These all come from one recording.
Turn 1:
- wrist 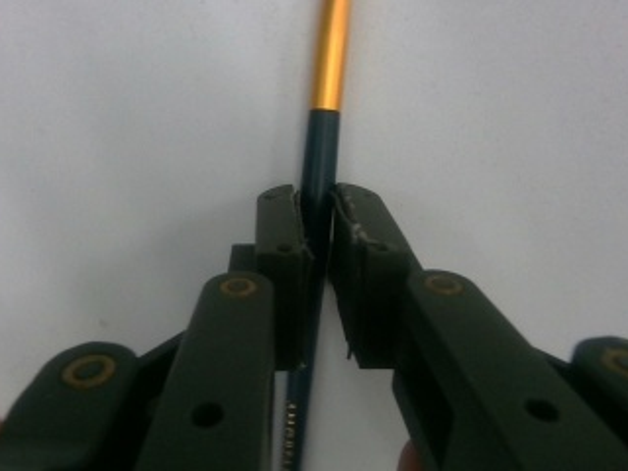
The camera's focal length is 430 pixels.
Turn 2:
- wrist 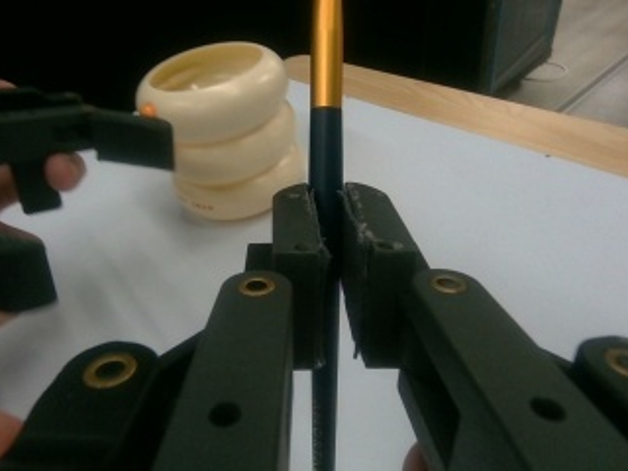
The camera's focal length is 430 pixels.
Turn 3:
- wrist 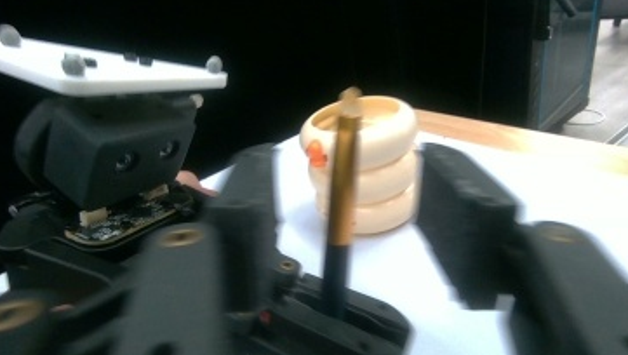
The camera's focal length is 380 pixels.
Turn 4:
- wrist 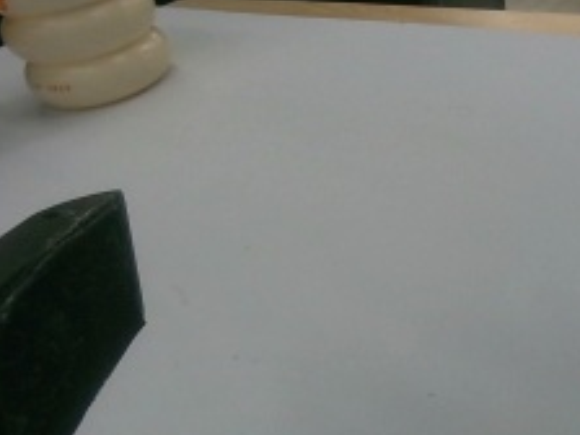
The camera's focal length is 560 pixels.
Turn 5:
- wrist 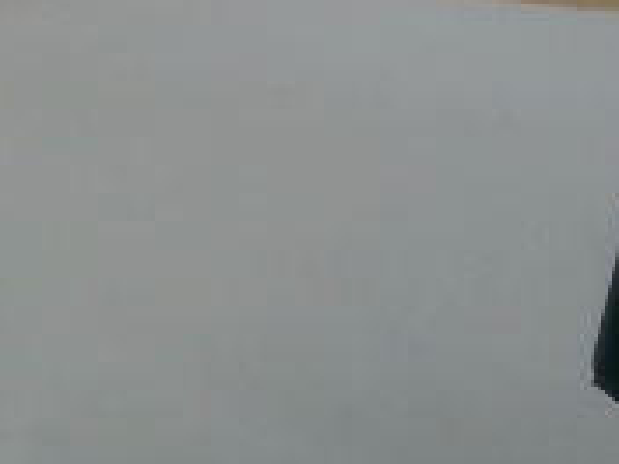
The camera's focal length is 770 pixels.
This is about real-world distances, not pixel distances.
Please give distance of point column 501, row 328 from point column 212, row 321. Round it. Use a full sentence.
Taking depth into account, point column 501, row 328 and point column 212, row 321 are 7 cm apart.
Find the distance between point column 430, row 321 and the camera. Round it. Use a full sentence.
Point column 430, row 321 has a depth from the camera of 21 cm.
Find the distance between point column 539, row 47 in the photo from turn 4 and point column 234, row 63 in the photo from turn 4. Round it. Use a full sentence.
The actual distance between point column 539, row 47 in the photo from turn 4 and point column 234, row 63 in the photo from turn 4 is close to 22 cm.
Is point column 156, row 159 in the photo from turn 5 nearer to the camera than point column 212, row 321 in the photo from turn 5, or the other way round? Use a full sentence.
Looking at point column 212, row 321 in the photo from turn 5 and point column 156, row 159 in the photo from turn 5, the camera sits closer to point column 212, row 321 in the photo from turn 5.
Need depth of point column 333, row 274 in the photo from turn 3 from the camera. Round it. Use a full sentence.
The distance between the lens and point column 333, row 274 in the photo from turn 3 is 11 cm.
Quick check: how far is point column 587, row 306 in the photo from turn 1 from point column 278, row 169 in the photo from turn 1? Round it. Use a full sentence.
Point column 587, row 306 in the photo from turn 1 and point column 278, row 169 in the photo from turn 1 are 9 cm apart.
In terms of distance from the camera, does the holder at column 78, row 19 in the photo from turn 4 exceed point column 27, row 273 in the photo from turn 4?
Yes.
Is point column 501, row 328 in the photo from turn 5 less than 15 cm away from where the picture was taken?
No.
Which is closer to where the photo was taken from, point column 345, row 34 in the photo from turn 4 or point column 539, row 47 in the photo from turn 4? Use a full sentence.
Between point column 539, row 47 in the photo from turn 4 and point column 345, row 34 in the photo from turn 4, the nearer to the camera turns out to be point column 539, row 47 in the photo from turn 4.
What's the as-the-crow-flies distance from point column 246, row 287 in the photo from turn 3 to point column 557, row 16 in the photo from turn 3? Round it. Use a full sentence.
A straight line from point column 246, row 287 in the photo from turn 3 to point column 557, row 16 in the photo from turn 3 would be 170 cm long.
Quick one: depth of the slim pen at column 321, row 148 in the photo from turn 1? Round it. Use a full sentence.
The z-distance from the camera to the slim pen at column 321, row 148 in the photo from turn 1 is 10 cm.
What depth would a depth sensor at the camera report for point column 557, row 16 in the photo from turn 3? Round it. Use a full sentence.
The z-distance from the camera to point column 557, row 16 in the photo from turn 3 is 138 cm.
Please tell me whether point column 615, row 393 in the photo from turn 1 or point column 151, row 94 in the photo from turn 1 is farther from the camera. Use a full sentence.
Between point column 151, row 94 in the photo from turn 1 and point column 615, row 393 in the photo from turn 1, the one that lies farther from the camera is point column 151, row 94 in the photo from turn 1.
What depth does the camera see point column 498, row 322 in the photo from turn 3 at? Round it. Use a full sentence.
From where the picture was taken, point column 498, row 322 in the photo from turn 3 is about 23 cm away.
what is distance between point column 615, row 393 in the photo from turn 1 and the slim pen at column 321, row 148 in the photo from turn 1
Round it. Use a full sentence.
Point column 615, row 393 in the photo from turn 1 and the slim pen at column 321, row 148 in the photo from turn 1 are 7 cm apart.
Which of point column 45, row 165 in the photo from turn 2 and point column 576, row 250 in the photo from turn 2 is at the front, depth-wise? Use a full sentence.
The nearer to the camera, of point column 45, row 165 in the photo from turn 2 and point column 576, row 250 in the photo from turn 2, is point column 45, row 165 in the photo from turn 2.
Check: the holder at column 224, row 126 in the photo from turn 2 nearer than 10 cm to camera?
No.
